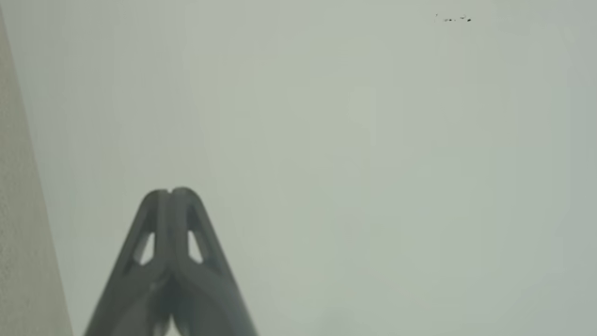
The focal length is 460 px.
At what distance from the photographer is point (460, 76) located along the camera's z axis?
2.215ft

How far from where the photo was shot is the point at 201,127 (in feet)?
2.157

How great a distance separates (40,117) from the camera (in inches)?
23.63

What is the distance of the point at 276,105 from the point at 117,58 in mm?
228

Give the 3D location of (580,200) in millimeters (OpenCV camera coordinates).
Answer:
(416, 48, 796)

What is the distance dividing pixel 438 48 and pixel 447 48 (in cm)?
1.2

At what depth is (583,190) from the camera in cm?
78.8

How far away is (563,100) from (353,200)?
12.06 inches

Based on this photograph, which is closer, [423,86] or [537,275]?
[423,86]

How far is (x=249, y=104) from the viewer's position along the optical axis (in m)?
0.649

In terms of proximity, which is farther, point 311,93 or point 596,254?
point 596,254

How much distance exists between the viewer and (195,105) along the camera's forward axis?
2.087 ft

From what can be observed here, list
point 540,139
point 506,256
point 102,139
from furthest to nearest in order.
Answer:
point 506,256 → point 540,139 → point 102,139

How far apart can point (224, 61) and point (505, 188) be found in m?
0.449

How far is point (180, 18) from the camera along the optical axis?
1.845ft

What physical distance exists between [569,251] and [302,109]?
49.7 centimetres

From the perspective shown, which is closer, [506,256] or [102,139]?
[102,139]

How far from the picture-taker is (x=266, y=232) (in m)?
0.778

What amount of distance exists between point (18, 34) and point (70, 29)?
2.68 inches

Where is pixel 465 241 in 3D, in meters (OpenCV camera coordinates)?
(0.252, 0.114, 0.787)

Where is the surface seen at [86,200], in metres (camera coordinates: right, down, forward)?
(-0.338, 0.053, 0.692)

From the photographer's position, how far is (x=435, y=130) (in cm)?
69.9

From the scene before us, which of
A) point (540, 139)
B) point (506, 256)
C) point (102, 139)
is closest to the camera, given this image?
point (102, 139)
